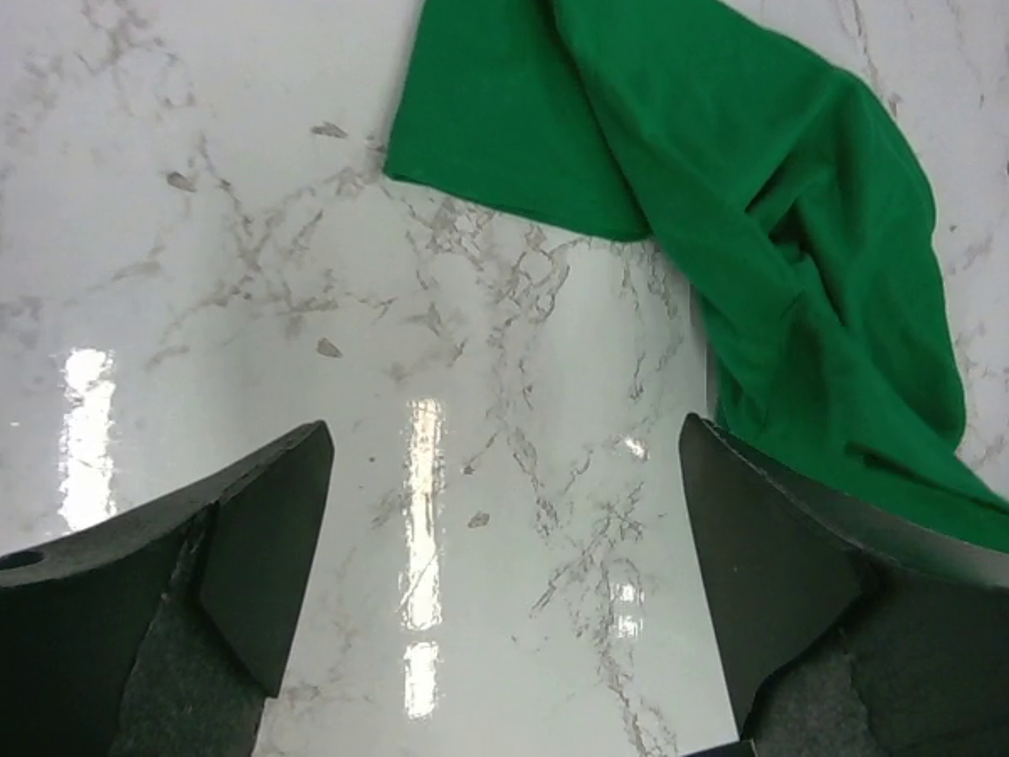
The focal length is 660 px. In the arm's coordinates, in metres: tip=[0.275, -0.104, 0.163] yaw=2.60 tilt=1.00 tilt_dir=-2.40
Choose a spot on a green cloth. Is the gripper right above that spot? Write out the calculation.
Green cloth: at (587, 96)
Spot straight below the gripper: (367, 418)
Offset right in the picture ≈ 0.101 m
Offset up in the picture ≈ 0.154 m
Picture right, in the arm's axes = (cos(yaw), sin(yaw)) = (cos(2.60), sin(2.60)) = (-0.857, 0.516)
Picture up, in the arm's axes = (-sin(yaw), cos(yaw)) = (-0.516, -0.857)
Move = offset right * picture right + offset up * picture up = 0.101 * (-0.857, 0.516) + 0.154 * (-0.516, -0.857) = (-0.166, -0.080) m
Goal = tip + move = (0.275, -0.104) + (-0.166, -0.080) = (0.109, -0.184) m
Length of the move = sqrt((-0.166)^2 + (-0.080)^2) = 0.184 m
Lined up (within 0.02 m)? 0.184 >= 0.02, so no
